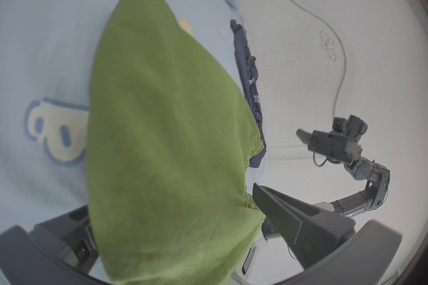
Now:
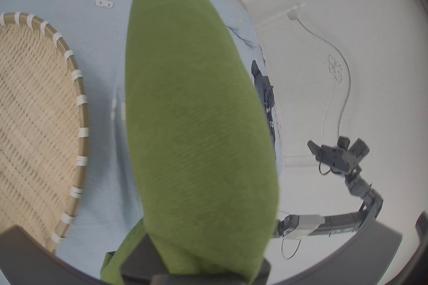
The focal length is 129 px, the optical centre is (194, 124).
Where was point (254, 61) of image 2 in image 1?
[233, 20]
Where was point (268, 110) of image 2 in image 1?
[252, 82]
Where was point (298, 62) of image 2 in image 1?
[285, 36]
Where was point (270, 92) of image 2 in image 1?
[253, 63]
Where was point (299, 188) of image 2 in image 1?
[286, 186]
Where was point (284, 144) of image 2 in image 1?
[268, 132]
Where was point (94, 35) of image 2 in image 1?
out of view
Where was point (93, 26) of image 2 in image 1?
out of view
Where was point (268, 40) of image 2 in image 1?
[251, 13]
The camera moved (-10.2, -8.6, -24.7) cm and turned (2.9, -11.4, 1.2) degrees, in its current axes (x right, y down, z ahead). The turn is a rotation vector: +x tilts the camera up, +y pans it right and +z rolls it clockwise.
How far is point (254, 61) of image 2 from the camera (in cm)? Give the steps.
In image 1: (233, 20)
Lens distortion: too large to triangulate
Estimated depth: about 74.2 cm
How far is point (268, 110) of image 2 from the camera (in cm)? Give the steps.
In image 1: (252, 82)
Lens distortion: too large to triangulate
Estimated depth: about 73.2 cm
